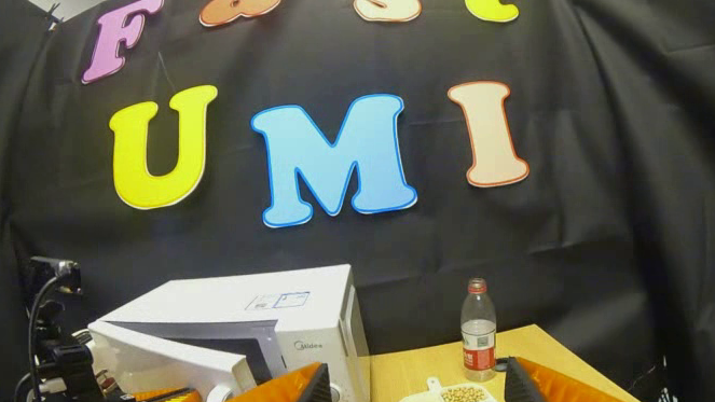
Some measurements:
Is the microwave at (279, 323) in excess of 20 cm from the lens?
Yes
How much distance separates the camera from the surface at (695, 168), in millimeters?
503 mm
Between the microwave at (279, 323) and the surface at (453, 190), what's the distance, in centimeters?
53.4 cm
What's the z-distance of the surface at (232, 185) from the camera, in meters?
0.765 m
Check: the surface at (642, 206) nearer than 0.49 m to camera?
No
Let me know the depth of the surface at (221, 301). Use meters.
0.515 m
